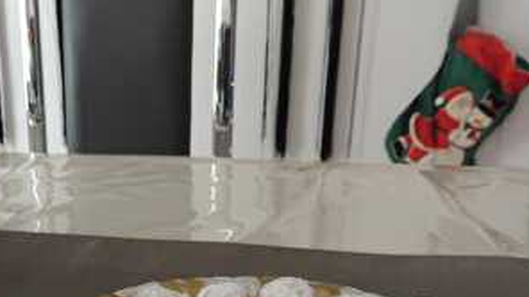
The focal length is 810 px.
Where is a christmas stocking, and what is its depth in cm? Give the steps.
Pixel: (460, 102)
Edge pixels: (403, 161), (512, 50)
Apparent size = √((512 − 403)² + (161 − 50)²) = 156 px
True size ≈ 17.5 cm
Depth = focal length × true size / apparent size = 810 × 17.5 / 156 = 90.9 cm
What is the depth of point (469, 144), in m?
0.927
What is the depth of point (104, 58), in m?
0.687
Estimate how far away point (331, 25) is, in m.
0.950
